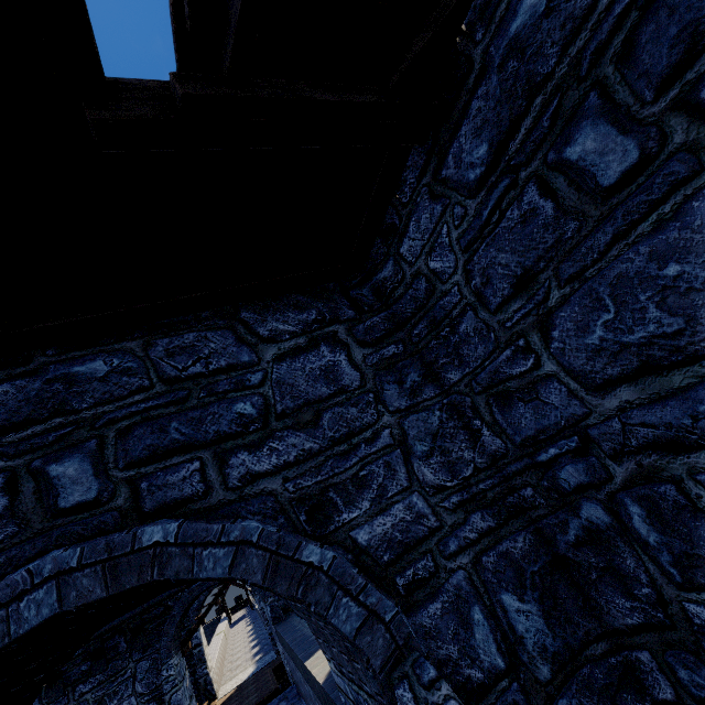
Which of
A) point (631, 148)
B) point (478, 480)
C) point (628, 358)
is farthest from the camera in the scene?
point (478, 480)

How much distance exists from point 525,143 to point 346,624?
3.00m

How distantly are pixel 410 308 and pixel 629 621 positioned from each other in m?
2.72

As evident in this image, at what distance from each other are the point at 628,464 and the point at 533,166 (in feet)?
6.03

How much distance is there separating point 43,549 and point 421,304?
308 cm

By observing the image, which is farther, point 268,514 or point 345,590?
point 268,514

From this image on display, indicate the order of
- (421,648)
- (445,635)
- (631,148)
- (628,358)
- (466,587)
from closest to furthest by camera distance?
(631,148), (628,358), (421,648), (445,635), (466,587)

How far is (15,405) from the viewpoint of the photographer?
7.52ft

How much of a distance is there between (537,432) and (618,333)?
3.10 feet

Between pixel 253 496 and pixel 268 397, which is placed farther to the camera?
pixel 268 397

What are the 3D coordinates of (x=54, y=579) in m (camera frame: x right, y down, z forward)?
(-1.55, 1.19, 1.84)

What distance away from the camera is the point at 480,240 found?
2502 millimetres

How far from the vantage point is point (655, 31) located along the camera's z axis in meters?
1.48

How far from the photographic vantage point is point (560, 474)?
250cm

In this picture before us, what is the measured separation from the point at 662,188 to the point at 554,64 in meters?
0.86

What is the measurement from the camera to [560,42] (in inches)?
69.9

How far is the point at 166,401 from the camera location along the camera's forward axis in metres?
2.56

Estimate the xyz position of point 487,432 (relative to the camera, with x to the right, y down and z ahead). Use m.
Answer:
(1.11, 0.65, 2.89)

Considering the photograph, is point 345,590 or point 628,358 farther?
point 345,590

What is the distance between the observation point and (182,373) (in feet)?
8.86

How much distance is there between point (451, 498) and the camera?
2.74 meters

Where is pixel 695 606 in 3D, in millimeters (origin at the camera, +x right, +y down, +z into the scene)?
(1947, 1441, 2000)

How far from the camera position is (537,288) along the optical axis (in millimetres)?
2250
